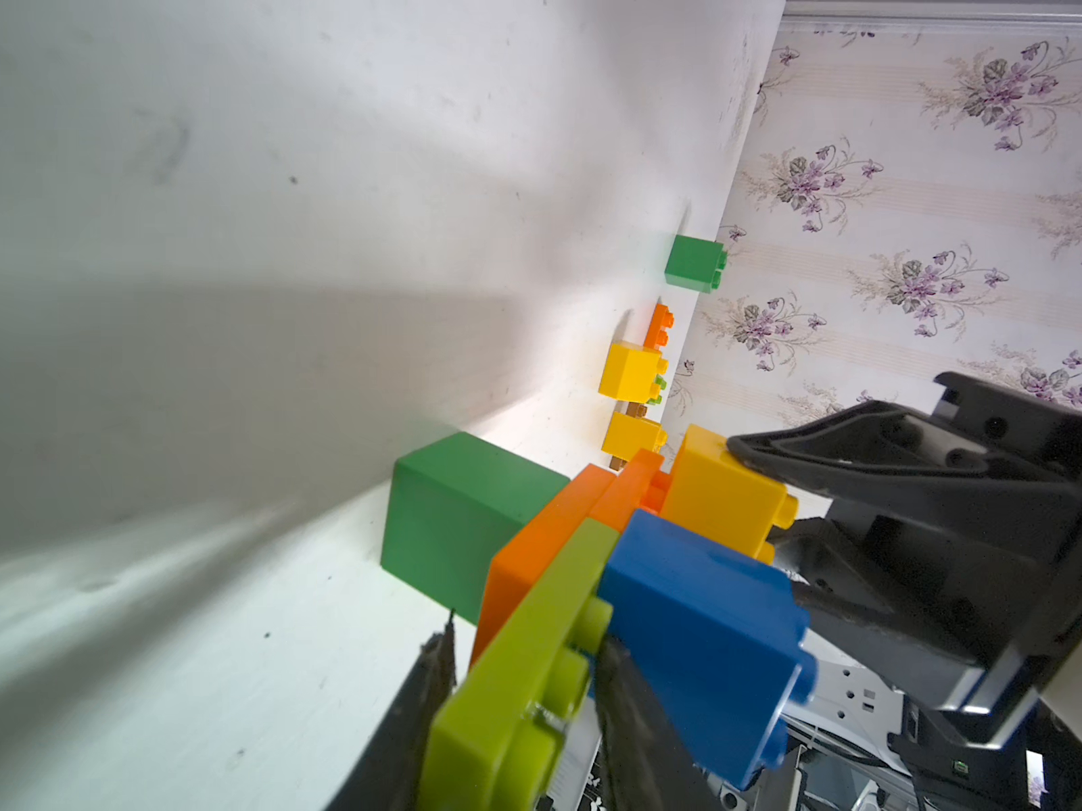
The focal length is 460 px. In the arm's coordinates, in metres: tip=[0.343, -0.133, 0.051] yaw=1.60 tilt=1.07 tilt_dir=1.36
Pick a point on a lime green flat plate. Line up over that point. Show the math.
Lime green flat plate: at (517, 702)
Spot straight below the gripper: (355, 550)
Error right in the picture ≈ -0.017 m (measured parallel to the ground, though from here the point appears right of the landing spot)
Error up in the picture ≈ 0.032 m (measured parallel to the ground, though from here the point appears below the landing spot)
Picture right, in the arm's axes = (cos(yaw), sin(yaw)) = (cos(1.60), sin(1.60)) = (-0.029, 1.000)
Picture up, in the arm's axes = (-sin(yaw), cos(yaw)) = (-1.000, -0.029)
Move = error right × picture right + error up × picture up = -0.017 × (-0.029, 1.000) + 0.032 × (-1.000, -0.029) = (-0.032, -0.018) m
Target = tip + move = (0.343, -0.133) + (-0.032, -0.018) = (0.311, -0.151) m
Distance to move = √((-0.032)² + (-0.018)²) = 0.037 m
Lined up before the move (within 0.02 m)? 0.037 ≥ 0.02, so no
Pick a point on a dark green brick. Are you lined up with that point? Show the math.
Dark green brick: at (454, 520)
Spot straight below the gripper: (355, 550)
Error right in the picture ≈ 0.016 m
Error up in the picture ≈ 0.006 m
Picture right, in the arm's axes = (cos(yaw), sin(yaw)) = (cos(1.60), sin(1.60)) = (-0.029, 1.000)
Picture up, in the arm's axes = (-sin(yaw), cos(yaw)) = (-1.000, -0.029)
Move = error right × picture right + error up × picture up = 0.016 × (-0.029, 1.000) + 0.006 × (-1.000, -0.029) = (-0.006, 0.016) m
Target = tip + move = (0.343, -0.133) + (-0.006, 0.016) = (0.337, -0.117) m
Distance to move = √((-0.006)² + 0.016²) = 0.017 m
Lined up (within 0.02 m)? 0.017 < 0.02, so yes
